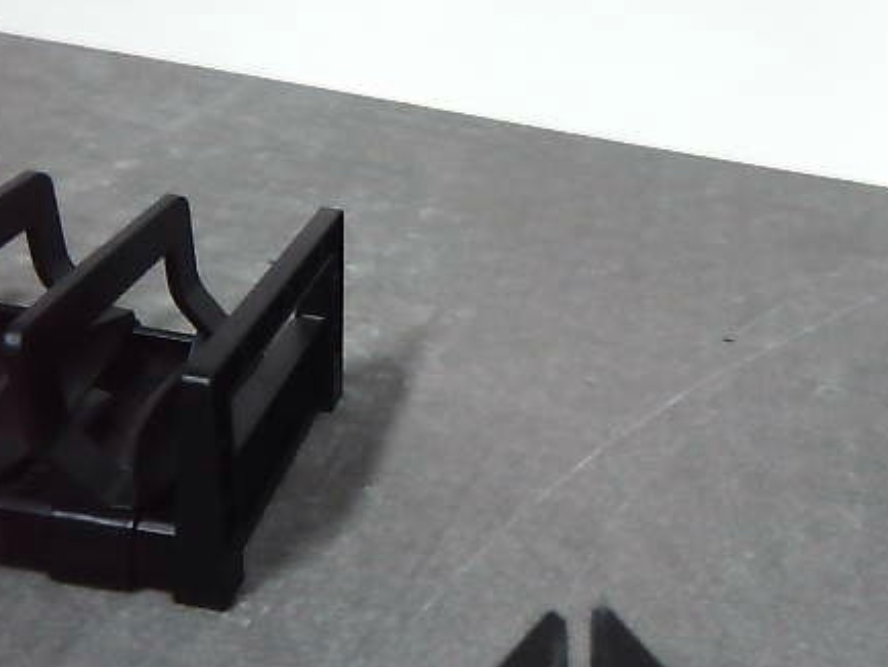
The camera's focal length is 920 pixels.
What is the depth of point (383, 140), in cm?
62.3
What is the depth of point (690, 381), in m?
0.419
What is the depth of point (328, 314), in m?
0.335
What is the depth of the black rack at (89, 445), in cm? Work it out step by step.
Actual size ≈ 11.1 cm
Opposite edges: (89, 584), (134, 222)
Apparent size = √((134 − 89)² + (584 − 222)²) = 365 px
Distance from the camera = focal length × actual size ÷ apparent size = 920 × 11.1 ÷ 365 = 28.0 cm
